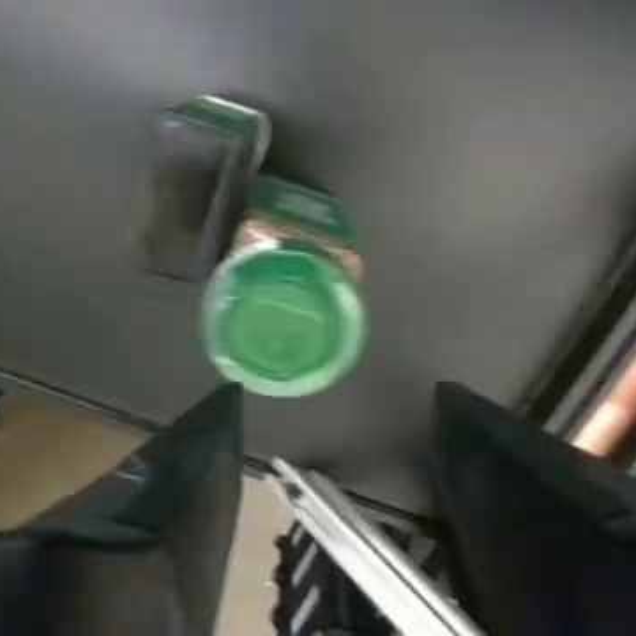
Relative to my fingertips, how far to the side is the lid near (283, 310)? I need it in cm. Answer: 1.4 cm left.
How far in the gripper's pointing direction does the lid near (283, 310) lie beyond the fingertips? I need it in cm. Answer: Close to 4.7 cm.
